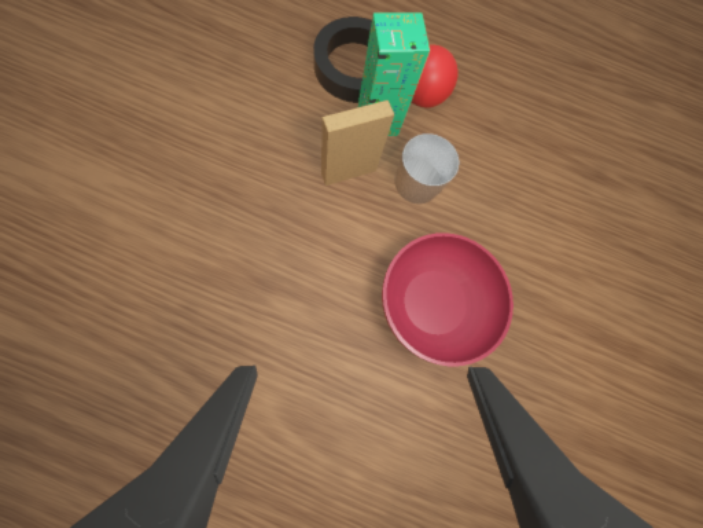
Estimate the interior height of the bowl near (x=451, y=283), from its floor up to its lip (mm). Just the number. 40
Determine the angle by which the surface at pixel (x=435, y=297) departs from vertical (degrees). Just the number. 90
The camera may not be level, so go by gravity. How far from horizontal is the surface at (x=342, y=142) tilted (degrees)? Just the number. 90
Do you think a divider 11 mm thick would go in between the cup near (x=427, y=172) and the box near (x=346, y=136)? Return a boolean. true
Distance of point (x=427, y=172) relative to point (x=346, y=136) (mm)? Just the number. 134
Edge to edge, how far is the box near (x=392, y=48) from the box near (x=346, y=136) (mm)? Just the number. 31
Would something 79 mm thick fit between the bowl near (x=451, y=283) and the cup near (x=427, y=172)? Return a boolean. false
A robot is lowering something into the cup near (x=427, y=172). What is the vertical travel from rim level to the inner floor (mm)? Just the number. 46
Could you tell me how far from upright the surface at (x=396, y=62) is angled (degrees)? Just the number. 0
